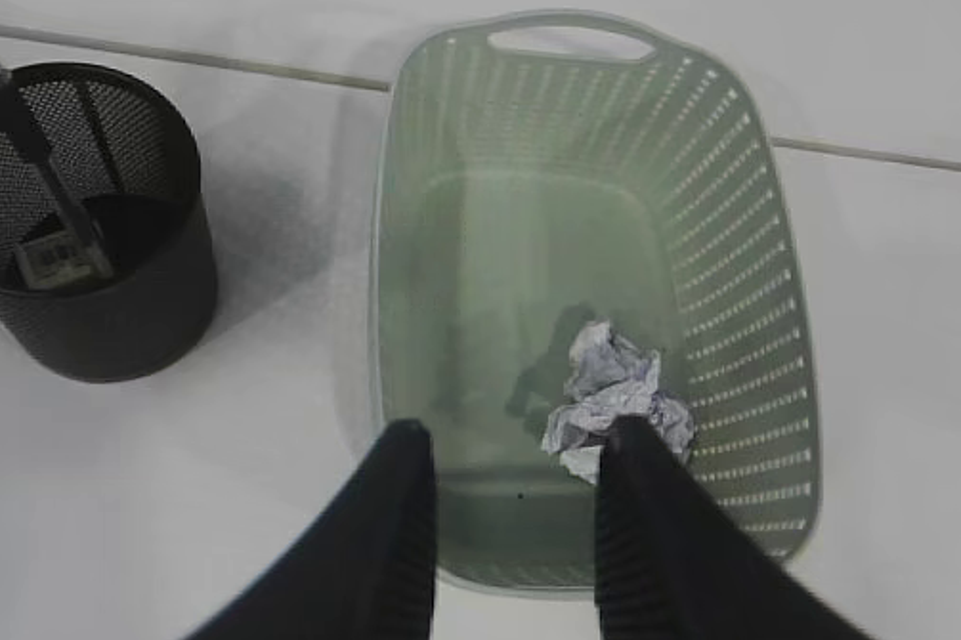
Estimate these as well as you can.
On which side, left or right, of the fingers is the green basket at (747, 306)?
Confirmed: right.

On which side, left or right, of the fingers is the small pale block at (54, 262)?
Confirmed: left.

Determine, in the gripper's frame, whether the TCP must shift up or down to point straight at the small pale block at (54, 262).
You'd move down.

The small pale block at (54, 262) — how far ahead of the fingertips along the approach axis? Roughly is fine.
That'd be 9 in.

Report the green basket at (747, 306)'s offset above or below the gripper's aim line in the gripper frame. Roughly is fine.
The gripper should go 4 in down.

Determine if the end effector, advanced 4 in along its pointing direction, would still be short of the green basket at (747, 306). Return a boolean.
True

